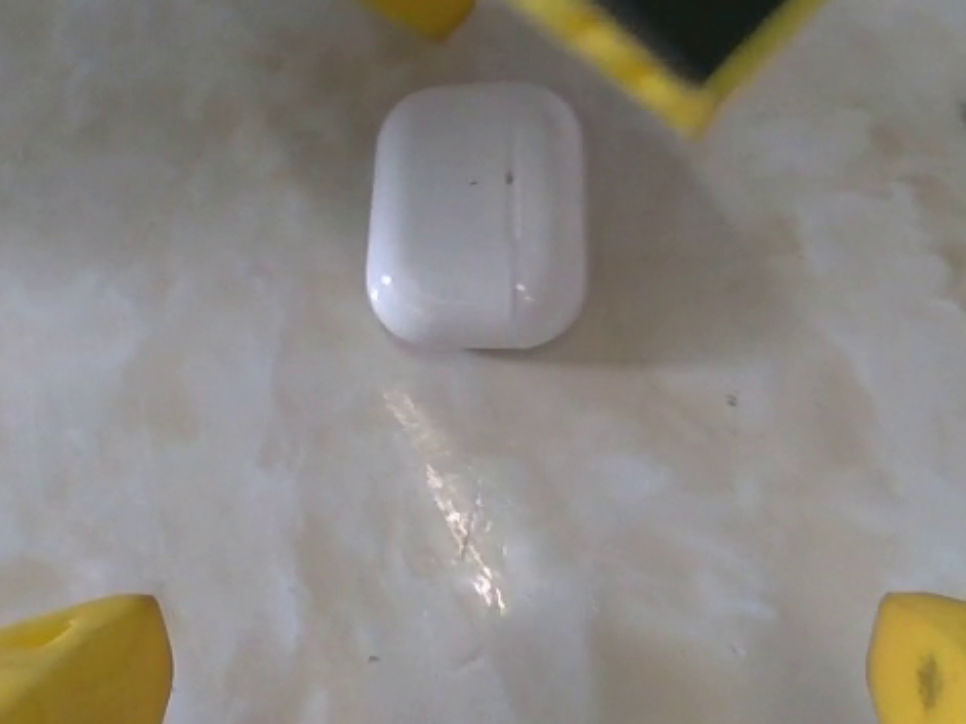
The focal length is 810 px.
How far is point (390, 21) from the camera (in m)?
0.20
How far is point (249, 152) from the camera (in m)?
0.19
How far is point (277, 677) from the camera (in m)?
0.15
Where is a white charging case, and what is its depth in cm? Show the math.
Pixel: (476, 214)
Edge pixels: (476, 85), (476, 349)
Size in pixels = 349 - 85 = 264 px
True size ≈ 5.7 cm
Depth = focal length × true size / size in pixels = 810 × 5.7 / 264 = 17.5 cm
